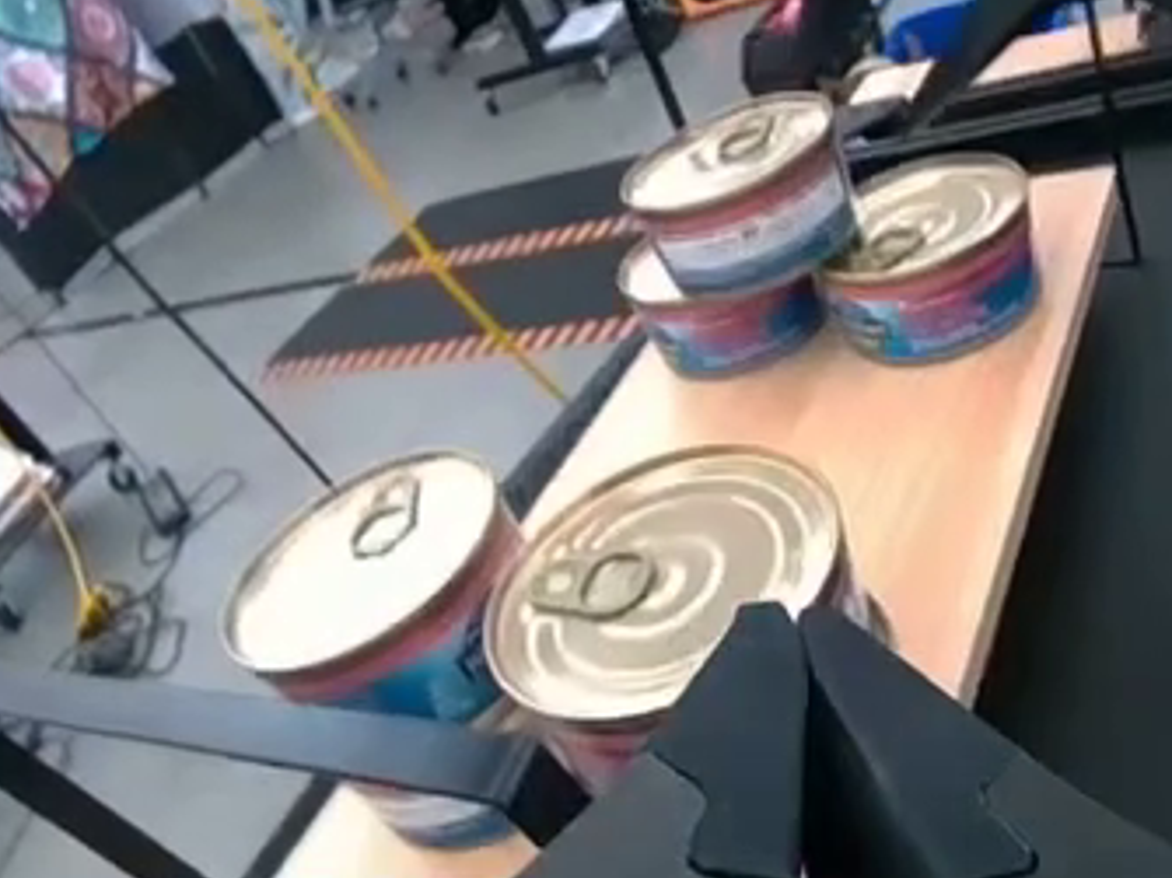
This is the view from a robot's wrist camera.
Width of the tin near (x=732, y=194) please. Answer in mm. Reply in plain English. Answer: About 78 mm.
